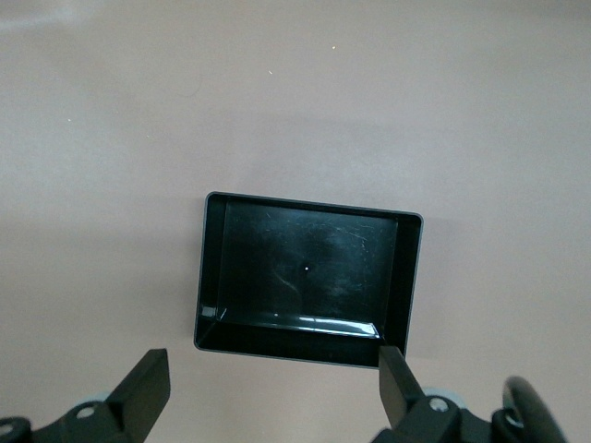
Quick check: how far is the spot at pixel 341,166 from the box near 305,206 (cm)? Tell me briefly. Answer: Straight line: 9.4 cm.
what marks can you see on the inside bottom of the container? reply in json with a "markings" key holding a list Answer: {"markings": ["light scratches and scuffs", "a small dot near the middle"]}
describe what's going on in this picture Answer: an empty black rectangular tray sits on a plain beige surface, seen from above. two dark gripper fingers reach in from the bottom edge, and the right one overlaps the tray's lower right corner. there's nothing else much around apart from a few tiny specks on the surface.
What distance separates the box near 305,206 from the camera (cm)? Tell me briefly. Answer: It's about 60.2 cm away.
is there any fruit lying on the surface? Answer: no, there isn't any
